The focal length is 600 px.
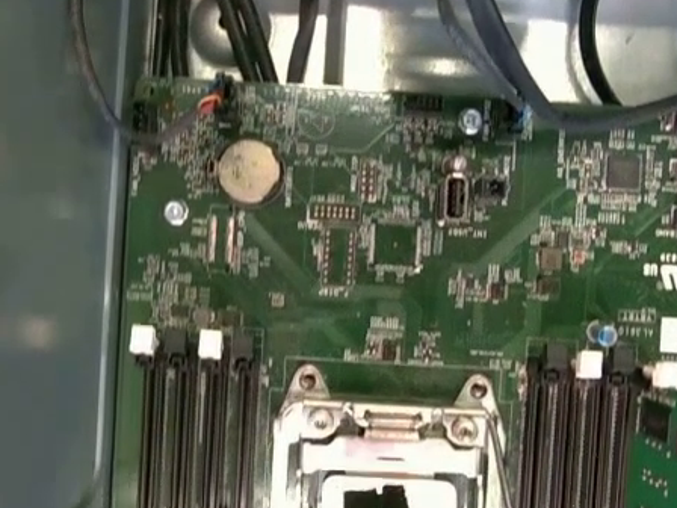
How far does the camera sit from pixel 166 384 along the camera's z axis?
0.193 m

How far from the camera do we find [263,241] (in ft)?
0.646

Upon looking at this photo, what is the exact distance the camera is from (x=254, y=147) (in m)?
0.191

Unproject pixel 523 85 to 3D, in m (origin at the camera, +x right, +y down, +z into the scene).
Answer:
(0.050, -0.046, 0.163)

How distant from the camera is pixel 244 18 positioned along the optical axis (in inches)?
8.18

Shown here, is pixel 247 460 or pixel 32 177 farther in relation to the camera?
pixel 247 460

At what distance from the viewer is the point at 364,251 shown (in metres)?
0.197

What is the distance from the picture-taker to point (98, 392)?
187 mm

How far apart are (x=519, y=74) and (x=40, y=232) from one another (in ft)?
0.421

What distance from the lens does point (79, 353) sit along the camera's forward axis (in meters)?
0.172

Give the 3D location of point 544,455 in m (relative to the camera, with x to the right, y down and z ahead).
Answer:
(0.067, 0.066, 0.192)

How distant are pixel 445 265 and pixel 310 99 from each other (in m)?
0.070

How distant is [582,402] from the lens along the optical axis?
0.191 meters

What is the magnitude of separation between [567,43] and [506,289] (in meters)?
0.091

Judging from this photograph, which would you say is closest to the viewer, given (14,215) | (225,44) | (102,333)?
(14,215)

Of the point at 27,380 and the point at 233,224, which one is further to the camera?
the point at 233,224

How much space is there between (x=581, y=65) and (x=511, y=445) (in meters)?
0.133

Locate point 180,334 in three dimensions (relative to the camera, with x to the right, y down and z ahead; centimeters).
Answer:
(-4.7, 2.4, 17.8)

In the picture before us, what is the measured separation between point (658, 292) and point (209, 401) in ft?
0.498

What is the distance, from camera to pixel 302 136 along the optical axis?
0.649 feet

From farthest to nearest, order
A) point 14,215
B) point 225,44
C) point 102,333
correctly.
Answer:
point 225,44 > point 102,333 > point 14,215

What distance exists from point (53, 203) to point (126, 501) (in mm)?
102
